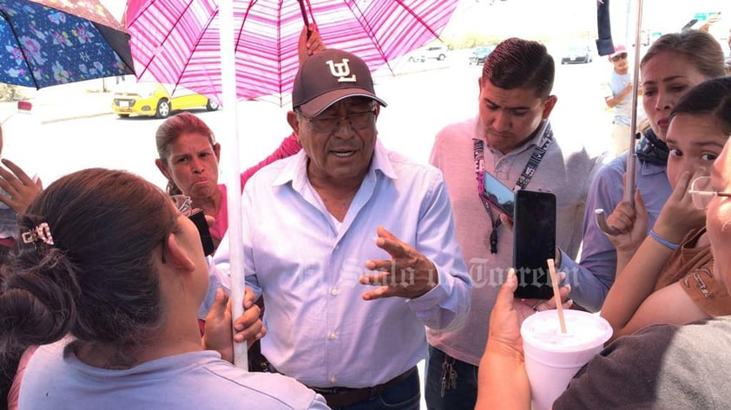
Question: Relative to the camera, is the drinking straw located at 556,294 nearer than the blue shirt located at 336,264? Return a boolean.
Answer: True

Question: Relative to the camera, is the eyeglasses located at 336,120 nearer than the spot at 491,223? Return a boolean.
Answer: True

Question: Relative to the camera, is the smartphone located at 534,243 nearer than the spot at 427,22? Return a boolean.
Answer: True

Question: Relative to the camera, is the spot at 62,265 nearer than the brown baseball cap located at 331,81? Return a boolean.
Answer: True

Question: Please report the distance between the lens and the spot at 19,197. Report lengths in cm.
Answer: 153.6 cm.

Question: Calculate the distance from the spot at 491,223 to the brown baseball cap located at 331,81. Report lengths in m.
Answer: 0.545 m.

